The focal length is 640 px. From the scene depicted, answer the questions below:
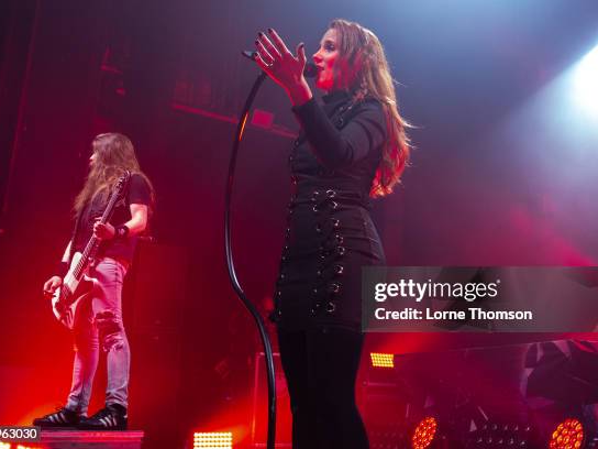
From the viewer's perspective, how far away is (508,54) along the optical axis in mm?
5268

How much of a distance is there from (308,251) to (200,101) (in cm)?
358

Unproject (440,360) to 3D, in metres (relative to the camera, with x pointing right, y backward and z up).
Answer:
(0.78, -3.52, -0.75)

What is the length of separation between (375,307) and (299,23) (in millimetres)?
2111

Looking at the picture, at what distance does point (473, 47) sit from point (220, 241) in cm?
257

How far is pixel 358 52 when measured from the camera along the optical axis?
161cm

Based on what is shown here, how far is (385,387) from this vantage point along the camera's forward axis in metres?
4.36

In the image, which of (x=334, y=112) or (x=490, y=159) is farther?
(x=490, y=159)

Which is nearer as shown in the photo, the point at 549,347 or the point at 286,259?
the point at 286,259

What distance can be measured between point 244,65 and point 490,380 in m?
2.97

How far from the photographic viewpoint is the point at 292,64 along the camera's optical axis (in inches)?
51.9

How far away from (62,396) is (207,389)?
1036 millimetres

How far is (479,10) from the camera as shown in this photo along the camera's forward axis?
5042 millimetres

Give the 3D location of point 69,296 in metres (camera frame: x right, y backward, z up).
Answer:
(-1.24, -3.49, -0.39)

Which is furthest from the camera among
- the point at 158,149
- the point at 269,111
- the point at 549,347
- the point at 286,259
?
the point at 269,111

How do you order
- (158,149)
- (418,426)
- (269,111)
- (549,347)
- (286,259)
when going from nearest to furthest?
(286,259)
(549,347)
(418,426)
(158,149)
(269,111)

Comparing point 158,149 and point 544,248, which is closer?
point 158,149

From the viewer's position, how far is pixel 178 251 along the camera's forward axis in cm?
410

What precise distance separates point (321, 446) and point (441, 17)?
4393 mm

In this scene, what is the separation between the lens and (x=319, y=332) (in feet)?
4.29

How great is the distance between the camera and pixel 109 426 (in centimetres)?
310

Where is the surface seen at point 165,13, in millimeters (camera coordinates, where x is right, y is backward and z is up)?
(-920, -4433, 1451)

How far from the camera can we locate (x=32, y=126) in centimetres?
381
